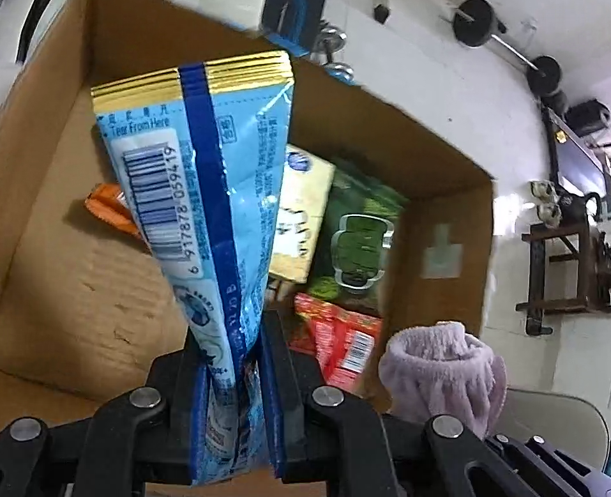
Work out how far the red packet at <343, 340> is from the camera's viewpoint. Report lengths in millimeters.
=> 280
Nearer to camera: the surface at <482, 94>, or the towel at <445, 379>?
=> towel at <445, 379>
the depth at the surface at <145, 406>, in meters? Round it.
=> 0.07
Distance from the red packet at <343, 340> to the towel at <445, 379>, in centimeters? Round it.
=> 13
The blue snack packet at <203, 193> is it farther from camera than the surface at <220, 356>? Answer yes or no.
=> No
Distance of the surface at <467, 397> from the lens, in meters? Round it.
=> 0.16
